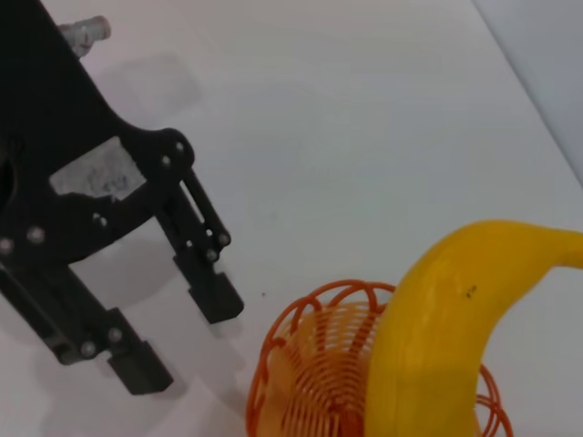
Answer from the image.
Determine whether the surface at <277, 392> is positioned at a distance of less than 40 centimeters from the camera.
yes

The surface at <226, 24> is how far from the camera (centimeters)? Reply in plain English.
Measured from the camera, the surface at <226, 24> is 41.6 centimeters away.

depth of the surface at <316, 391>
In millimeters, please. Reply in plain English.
The distance between the lens and the surface at <316, 391> is 254 millimeters.

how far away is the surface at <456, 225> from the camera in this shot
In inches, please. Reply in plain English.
The surface at <456, 225> lies at roughly 14.5 inches from the camera.

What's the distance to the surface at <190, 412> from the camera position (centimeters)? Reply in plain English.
The range from the camera to the surface at <190, 412> is 24.7 centimeters.

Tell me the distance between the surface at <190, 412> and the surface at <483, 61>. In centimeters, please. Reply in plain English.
Between the surface at <190, 412> and the surface at <483, 61>, the distance is 40.1 centimeters.

